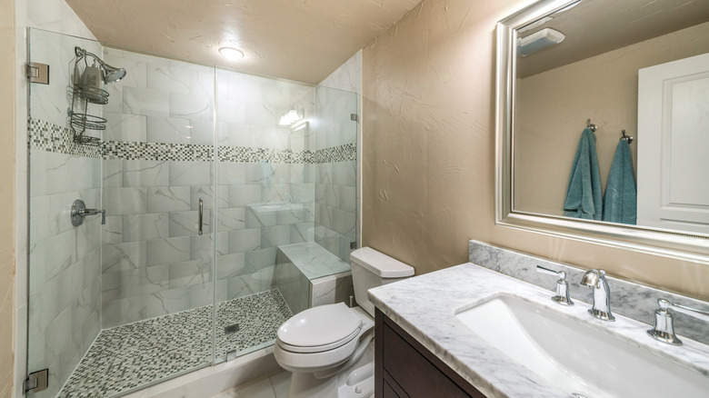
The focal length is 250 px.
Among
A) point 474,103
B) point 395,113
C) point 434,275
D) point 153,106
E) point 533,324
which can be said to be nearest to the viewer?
point 533,324

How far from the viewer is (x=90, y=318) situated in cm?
174

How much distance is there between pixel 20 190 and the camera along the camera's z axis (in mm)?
1125

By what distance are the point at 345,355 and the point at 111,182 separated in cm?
210

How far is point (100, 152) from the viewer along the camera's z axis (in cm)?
183

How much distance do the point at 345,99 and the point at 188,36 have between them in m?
1.16

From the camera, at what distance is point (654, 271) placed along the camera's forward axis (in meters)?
0.67

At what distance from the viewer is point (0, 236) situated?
3.30 feet

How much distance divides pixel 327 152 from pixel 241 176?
2.51ft

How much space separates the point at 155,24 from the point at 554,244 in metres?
2.45

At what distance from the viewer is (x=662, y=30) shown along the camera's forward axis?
0.67 m

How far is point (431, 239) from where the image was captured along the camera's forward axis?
1.35 m

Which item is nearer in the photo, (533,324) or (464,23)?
(533,324)

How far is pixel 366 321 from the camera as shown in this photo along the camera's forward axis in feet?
4.93

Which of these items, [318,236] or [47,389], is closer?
[47,389]

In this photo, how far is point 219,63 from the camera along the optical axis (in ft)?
7.02

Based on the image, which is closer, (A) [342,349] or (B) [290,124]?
(A) [342,349]

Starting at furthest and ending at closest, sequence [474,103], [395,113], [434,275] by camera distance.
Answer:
[395,113]
[474,103]
[434,275]

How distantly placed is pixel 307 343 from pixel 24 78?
1784mm

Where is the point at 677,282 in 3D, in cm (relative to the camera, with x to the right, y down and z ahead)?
(82, 21, 64)

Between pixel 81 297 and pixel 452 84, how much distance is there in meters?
2.58

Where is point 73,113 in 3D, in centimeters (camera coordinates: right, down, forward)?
(-170, -52, 152)

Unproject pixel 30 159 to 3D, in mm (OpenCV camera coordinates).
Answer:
(-1514, -185, 1176)
